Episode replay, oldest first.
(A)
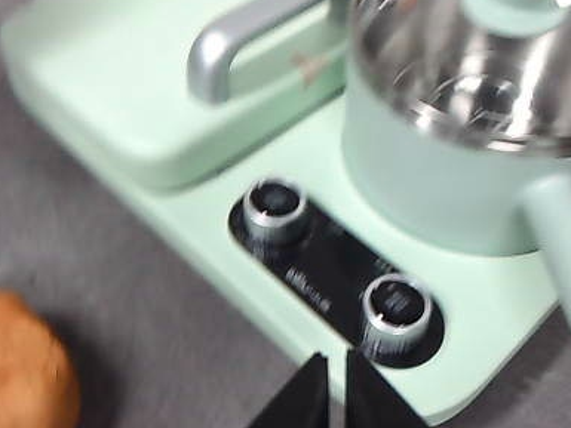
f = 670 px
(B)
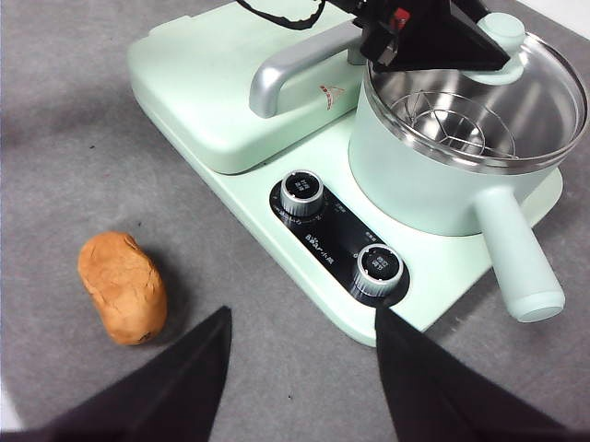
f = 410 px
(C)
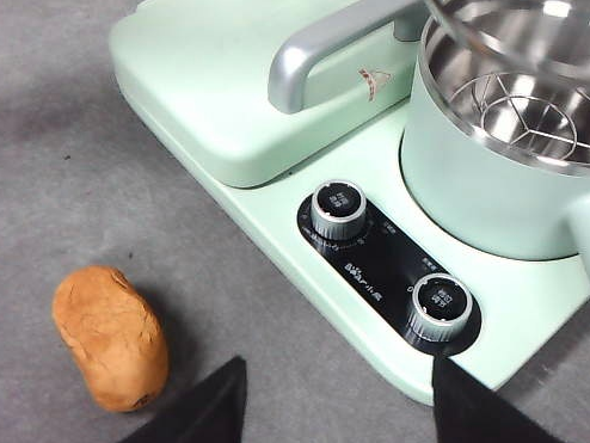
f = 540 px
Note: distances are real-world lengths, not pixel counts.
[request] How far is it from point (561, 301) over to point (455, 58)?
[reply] The real-world distance between point (561, 301) and point (455, 58) is approximately 16.4 cm.
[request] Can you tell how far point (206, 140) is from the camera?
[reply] In camera coordinates, point (206, 140) has a depth of 34.3 cm.
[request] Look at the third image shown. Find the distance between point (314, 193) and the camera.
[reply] The distance between the camera and point (314, 193) comes out to 32.8 cm.
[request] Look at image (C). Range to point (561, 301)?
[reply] Along the camera's viewing axis, point (561, 301) is 30.3 cm out.
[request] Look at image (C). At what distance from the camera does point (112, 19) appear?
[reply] The camera sees point (112, 19) at a depth of 55.4 cm.
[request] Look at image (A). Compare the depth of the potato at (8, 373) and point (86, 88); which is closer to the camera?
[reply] Comparing the potato at (8, 373) with point (86, 88), the nearer to the camera is the potato at (8, 373).
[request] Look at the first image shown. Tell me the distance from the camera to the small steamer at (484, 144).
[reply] The small steamer at (484, 144) lies at roughly 29.0 cm from the camera.
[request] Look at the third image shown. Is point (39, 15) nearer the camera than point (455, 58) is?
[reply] no
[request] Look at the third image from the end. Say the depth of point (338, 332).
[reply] From the lens, point (338, 332) is about 32.6 cm away.
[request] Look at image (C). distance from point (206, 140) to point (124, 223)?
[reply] The real-world distance between point (206, 140) and point (124, 223) is approximately 11.1 cm.
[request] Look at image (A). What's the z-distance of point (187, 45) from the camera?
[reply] Measured from the camera, point (187, 45) is 40.7 cm away.
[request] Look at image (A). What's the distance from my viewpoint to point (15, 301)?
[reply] The distance between the lens and point (15, 301) is 35.5 cm.
